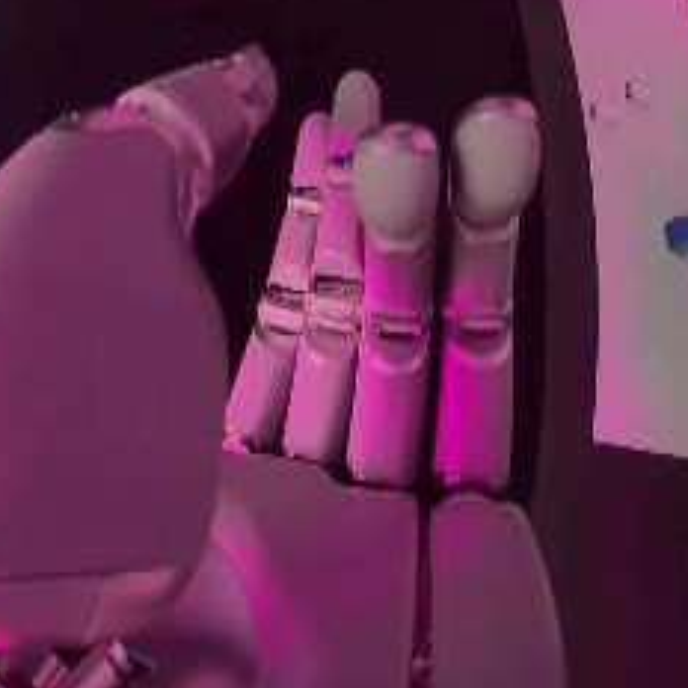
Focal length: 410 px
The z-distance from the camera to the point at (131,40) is 27in.
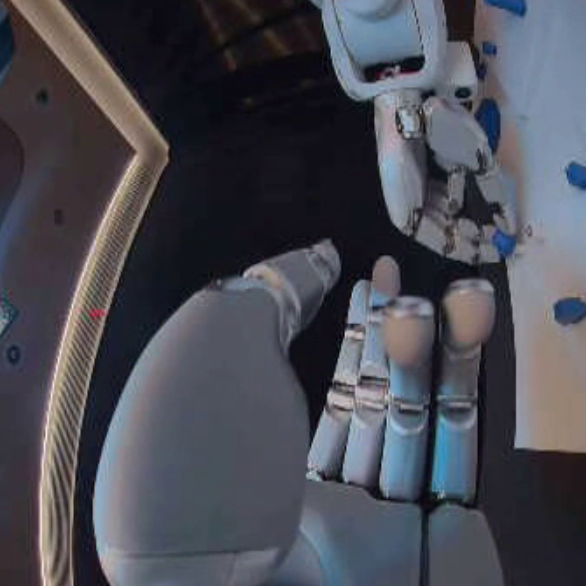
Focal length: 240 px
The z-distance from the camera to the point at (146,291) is 41in.
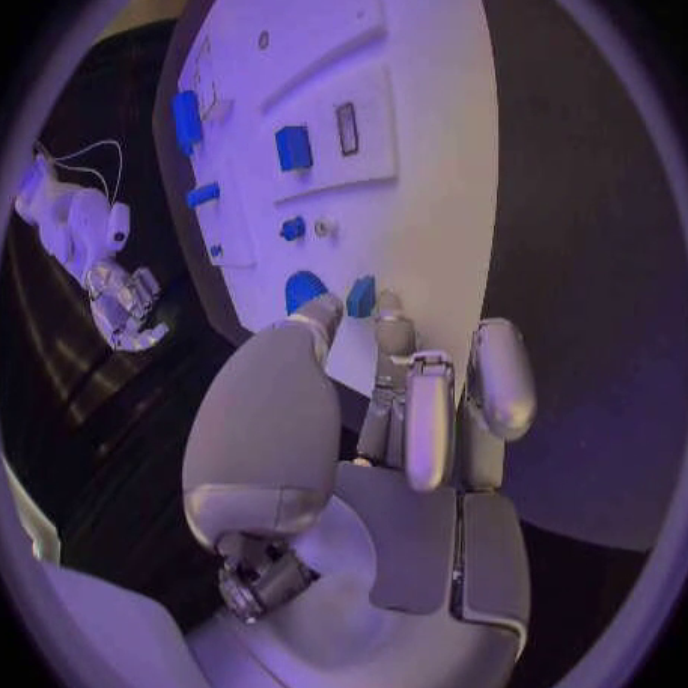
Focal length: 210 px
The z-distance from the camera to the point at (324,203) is 5in.
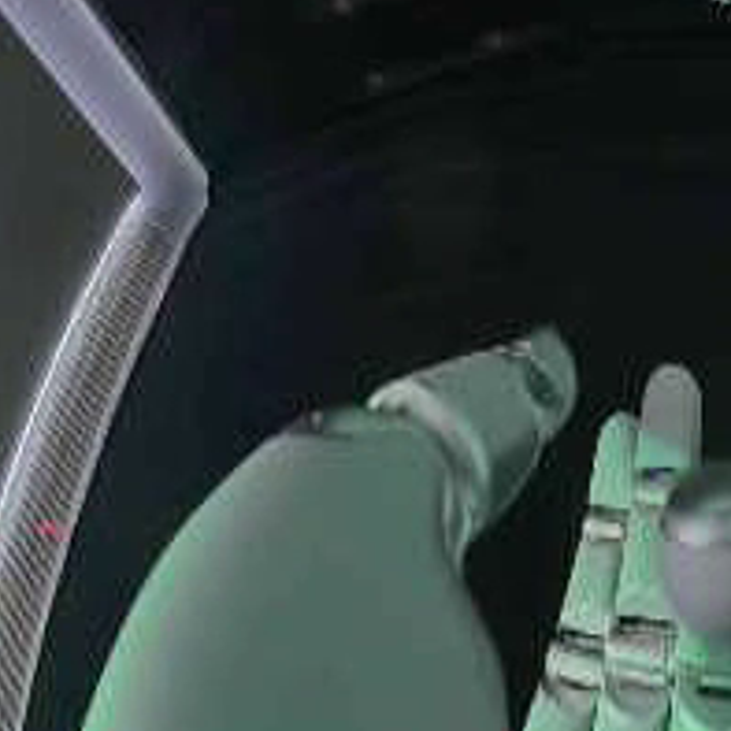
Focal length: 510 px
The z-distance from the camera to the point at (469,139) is 45in.
